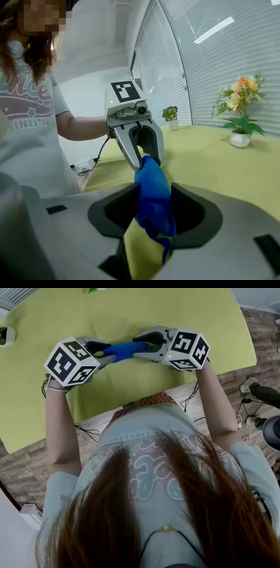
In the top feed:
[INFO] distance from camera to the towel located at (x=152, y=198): 3 in.
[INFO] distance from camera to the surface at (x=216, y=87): 12 in.
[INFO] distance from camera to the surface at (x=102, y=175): 9 in.
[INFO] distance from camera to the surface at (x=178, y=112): 28 in.
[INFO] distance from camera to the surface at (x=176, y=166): 7 in.
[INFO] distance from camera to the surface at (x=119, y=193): 3 in.
